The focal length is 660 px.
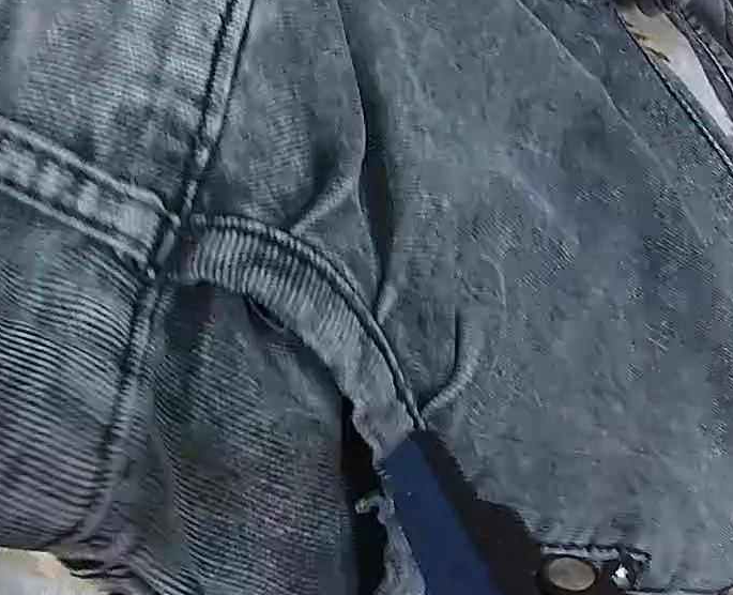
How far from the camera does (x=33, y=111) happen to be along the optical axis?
101 millimetres

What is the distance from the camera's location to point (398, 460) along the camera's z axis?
0.360 feet

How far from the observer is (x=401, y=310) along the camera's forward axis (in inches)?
5.58

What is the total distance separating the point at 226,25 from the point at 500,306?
92 mm

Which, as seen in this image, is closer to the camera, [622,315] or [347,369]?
[347,369]

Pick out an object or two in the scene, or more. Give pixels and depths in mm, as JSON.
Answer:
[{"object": "jeans", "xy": [233, 125], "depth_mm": 122}]

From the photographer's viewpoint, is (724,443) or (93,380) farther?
(724,443)

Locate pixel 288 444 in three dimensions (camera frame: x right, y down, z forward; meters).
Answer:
(-0.014, 0.027, 0.120)

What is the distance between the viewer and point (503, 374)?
16.1 cm

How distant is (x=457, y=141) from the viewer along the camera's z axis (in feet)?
0.535

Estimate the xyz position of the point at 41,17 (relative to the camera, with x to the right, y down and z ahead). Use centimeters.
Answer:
(-5.8, -5.3, 10.3)

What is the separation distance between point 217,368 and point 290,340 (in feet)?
0.050

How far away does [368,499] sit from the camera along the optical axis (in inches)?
5.02

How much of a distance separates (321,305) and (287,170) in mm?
27

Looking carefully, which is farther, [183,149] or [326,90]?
[326,90]

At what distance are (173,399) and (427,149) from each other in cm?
8.5

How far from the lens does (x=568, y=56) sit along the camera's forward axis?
20.1cm

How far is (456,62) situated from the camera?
16.9 centimetres
